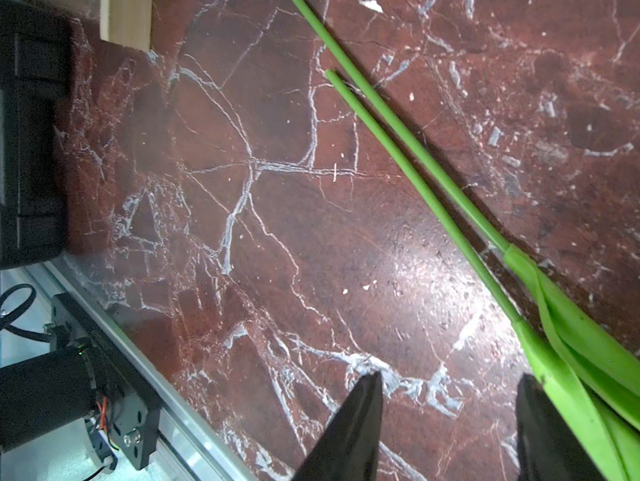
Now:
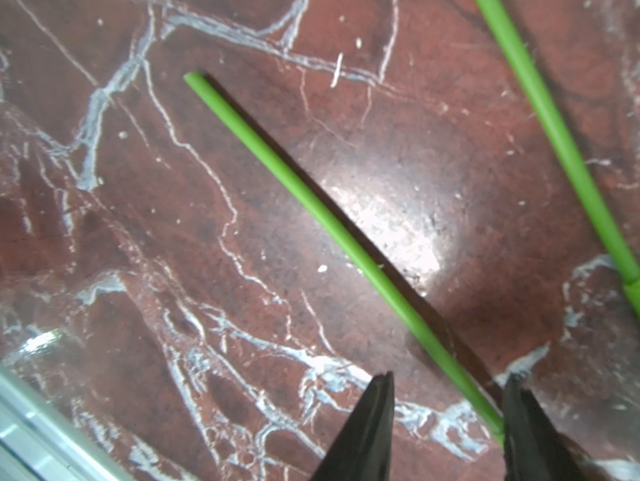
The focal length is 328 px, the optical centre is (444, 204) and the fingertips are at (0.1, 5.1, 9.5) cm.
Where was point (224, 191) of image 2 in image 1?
[291, 256]
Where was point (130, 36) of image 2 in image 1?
[242, 182]
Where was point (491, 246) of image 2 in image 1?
[429, 252]
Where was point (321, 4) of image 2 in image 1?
[322, 141]
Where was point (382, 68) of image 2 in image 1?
[355, 165]
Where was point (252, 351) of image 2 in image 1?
[316, 360]
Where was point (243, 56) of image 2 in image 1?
[292, 177]
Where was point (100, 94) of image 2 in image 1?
[230, 217]
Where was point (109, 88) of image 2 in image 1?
[234, 212]
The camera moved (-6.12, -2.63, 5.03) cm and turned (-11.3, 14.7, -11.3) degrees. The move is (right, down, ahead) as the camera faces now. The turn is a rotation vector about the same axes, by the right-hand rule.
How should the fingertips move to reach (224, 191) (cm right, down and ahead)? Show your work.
Match in image 1: (291, 256)
Lens distortion: small
With the camera's turn undone = (291, 256) rotated by (11.3, -14.7, 11.3) degrees = (170, 149)
Parallax in x = 170 − 224 = -54 px
Pixels from centre = 170 − 444 = -274 px
Depth = (focal length × move right − pixels from centre × move ahead) / parallax = (328 × (-6.12) − (-274) × 5.03) / (-54) = (-2007.36 − (-1378.22)) / (-54) = -629.14 / (-54) = 11.7 cm
Right of the camera = (x − centre x) × depth / focal length = (224 − 444) × 11.7 / 328 = -7.8 cm
Down from the camera = (y − centre y) × depth / focal length = (191 − 204) × 11.7 / 328 = -0.5 cm
From the fingertips = (right, down, depth) − fingertips = (-7.8, -0.5, 11.7) − (0.1, 5.1, 9.5) = (-7.9, -5.6, 2.2) cm
Between the fingers? no
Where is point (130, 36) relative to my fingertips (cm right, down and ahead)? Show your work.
Match in image 1: (242, 182)
Lens distortion: small
With the camera's turn undone = (242, 182) rotated by (11.3, -14.7, 11.3) degrees = (103, 40)
Parallax in x = 103 − 130 = -27 px
Pixels from centre = 103 − 444 = -341 px
Depth = (focal length × move right − pixels from centre × move ahead) / parallax = (328 × (-6.12) − (-341) × 5.03) / (-27) = (-2007.36 − (-1715.23)) / (-27) = -292.13 / (-27) = 10.8 cm
Right of the camera ≈ -10.4 cm
Down from the camera ≈ -5.1 cm
From the fingertips = (right, down, depth) − fingertips = (-10.4, -5.1, 10.8) − (0.1, 5.1, 9.5) = (-10.5, -10.2, 1.3) cm
Between the fingers? no
